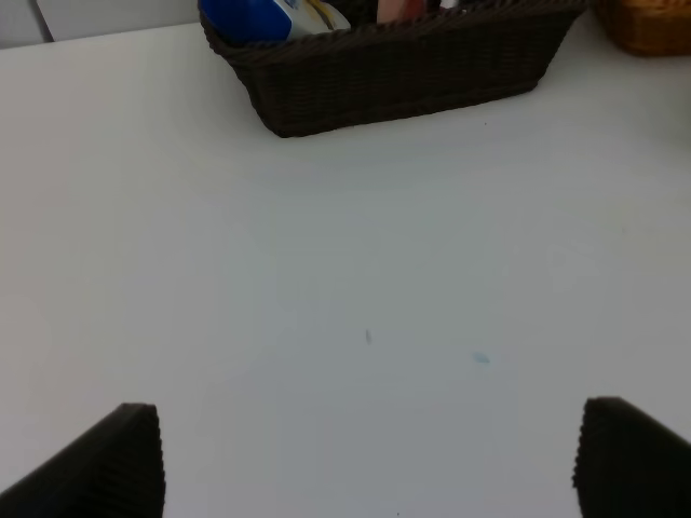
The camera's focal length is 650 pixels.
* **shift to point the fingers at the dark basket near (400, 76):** right: 36 mm and up: 11 mm
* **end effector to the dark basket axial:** 410 mm
